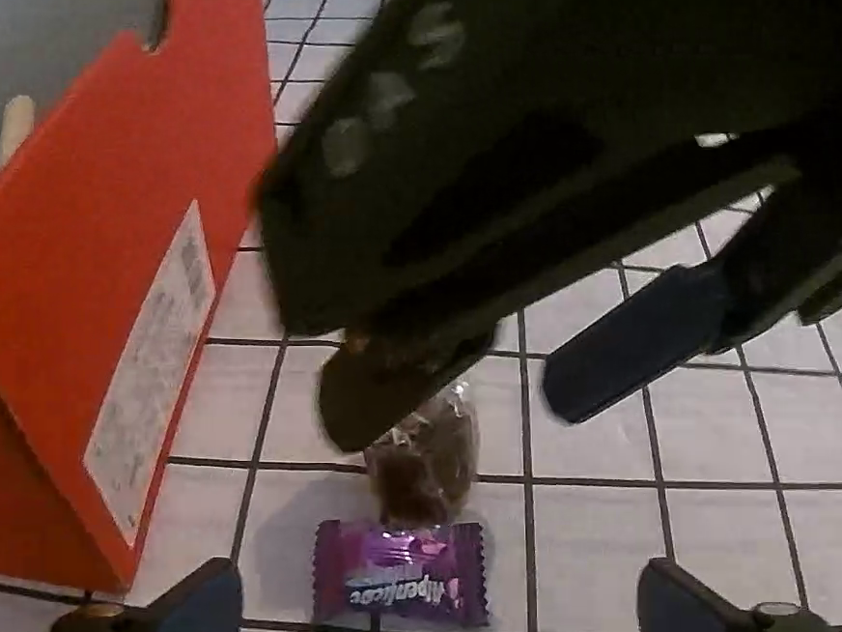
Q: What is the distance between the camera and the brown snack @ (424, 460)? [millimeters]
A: That's 165 millimeters.
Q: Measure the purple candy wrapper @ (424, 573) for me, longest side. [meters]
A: Around 0.041 meters long.
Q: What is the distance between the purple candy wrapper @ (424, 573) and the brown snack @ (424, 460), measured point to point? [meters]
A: Around 0.027 meters, point to point.
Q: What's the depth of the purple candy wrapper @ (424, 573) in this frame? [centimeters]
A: Its depth is about 16.6 centimeters.
